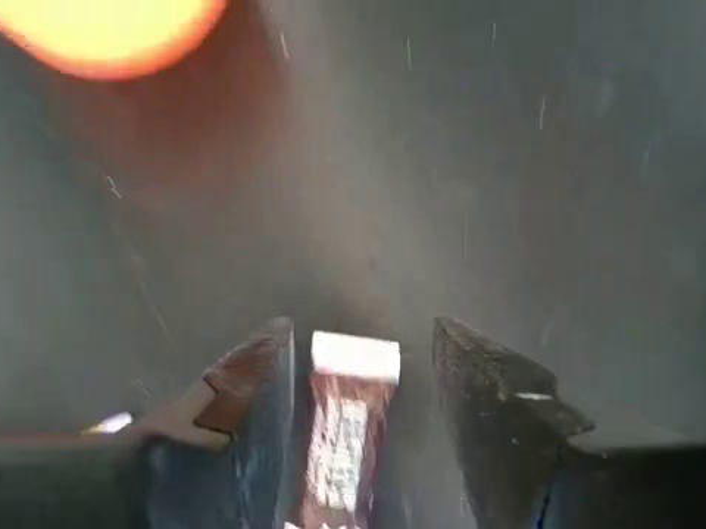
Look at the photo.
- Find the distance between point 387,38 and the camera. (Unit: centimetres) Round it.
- Approximately 21 centimetres.
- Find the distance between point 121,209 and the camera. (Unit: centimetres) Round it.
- Approximately 19 centimetres.
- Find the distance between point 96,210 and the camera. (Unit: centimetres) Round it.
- Approximately 19 centimetres.
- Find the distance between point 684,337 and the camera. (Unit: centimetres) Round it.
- Approximately 20 centimetres.
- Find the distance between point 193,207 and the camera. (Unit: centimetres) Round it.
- Approximately 20 centimetres.
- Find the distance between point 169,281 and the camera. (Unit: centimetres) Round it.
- Approximately 19 centimetres.
